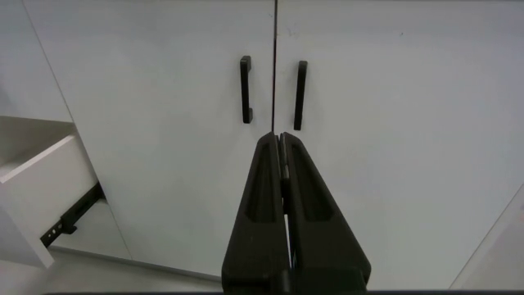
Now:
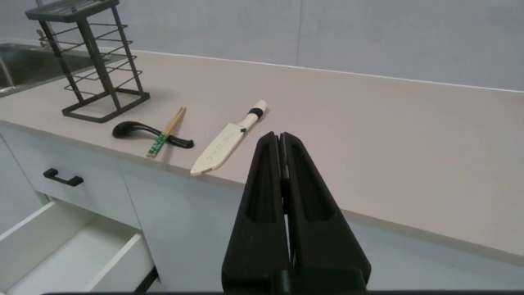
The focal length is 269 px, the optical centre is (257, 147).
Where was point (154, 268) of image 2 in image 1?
[97, 184]
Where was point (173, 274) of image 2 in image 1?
[119, 186]
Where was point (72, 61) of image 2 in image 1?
out of view
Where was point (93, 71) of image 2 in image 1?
out of view
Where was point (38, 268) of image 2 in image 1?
out of view
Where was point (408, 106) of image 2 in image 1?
out of view
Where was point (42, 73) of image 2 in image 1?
out of view
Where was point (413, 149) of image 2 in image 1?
out of view
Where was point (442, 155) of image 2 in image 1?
out of view
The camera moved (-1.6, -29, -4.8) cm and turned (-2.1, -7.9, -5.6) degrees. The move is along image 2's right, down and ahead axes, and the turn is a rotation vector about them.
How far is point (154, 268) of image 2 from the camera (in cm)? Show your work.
Match in image 1: (97, 184)
Lens distortion: small
Corrected for the turn = (97, 184) rotated by (2.1, 7.9, 5.6) degrees = (142, 159)
Parallax in y = 159 - 268 = -109 px
Pixels from centre = 159 - 147 = 12 px
Depth = (focal length * move down - pixels from centre * move ahead) / parallax = (269 * (-29) - 12 * (-4.8)) / (-109) = (-7801 - (-57.6)) / (-109) = -7743.4 / (-109) = 71.0 cm
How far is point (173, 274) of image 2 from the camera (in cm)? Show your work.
Match in image 1: (119, 186)
Lens distortion: small
Corrected for the turn = (119, 186) rotated by (2.1, 7.9, 5.6) degrees = (161, 163)
Parallax in y = 163 - 274 = -111 px
Pixels from centre = 163 - 147 = 16 px
Depth = (focal length * move down - pixels from centre * move ahead) / parallax = (269 * (-29) - 16 * (-4.8)) / (-111) = (-7801 - (-76.8)) / (-111) = -7724.2 / (-111) = 69.6 cm
